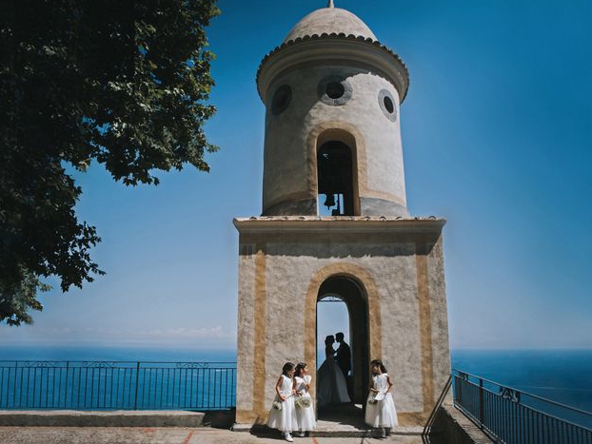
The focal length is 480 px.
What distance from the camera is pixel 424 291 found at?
401 inches

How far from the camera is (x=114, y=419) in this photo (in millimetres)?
10123

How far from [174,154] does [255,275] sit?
117 inches

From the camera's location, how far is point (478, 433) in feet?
25.1

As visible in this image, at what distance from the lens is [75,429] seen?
32.3 ft

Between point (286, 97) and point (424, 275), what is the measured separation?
542 centimetres

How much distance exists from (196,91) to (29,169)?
3175 millimetres

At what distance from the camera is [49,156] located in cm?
809

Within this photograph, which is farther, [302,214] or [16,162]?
[302,214]

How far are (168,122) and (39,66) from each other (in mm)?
2322

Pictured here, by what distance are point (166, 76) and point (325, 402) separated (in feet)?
28.3

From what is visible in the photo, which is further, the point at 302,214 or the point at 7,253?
the point at 302,214

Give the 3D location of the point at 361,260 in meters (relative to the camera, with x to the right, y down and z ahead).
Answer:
(1.39, 0.83, 10.30)

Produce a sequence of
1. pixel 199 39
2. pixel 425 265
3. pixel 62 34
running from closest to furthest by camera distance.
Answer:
pixel 62 34 < pixel 199 39 < pixel 425 265

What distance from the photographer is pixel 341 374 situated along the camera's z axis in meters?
12.7

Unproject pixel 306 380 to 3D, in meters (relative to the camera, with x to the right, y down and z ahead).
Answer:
(0.22, 3.13, 9.53)

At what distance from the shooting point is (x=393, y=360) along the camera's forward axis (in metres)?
9.93

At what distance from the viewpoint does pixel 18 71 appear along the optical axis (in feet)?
23.2

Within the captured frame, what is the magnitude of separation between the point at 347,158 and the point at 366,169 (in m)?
1.56

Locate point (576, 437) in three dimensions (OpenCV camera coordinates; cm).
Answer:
(302, 233, 522)

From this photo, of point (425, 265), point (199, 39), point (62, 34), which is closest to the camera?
point (62, 34)

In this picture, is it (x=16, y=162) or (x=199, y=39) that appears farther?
(x=199, y=39)

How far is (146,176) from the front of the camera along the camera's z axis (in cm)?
884
